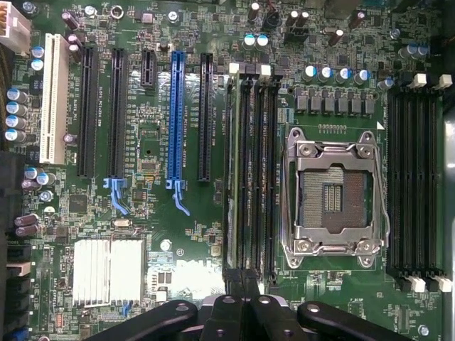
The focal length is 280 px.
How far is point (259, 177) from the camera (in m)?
0.205
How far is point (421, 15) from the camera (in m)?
0.222
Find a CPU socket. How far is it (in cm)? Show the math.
Location: (334, 196)
Endpoints: (334, 142), (334, 255)
Apparent size = 255 - 142 = 113 px
Actual size ≈ 8.4 cm
Depth = focal length · actual size / apparent size = 280 · 8.4 / 113 = 20.8 cm
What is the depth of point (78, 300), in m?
0.186
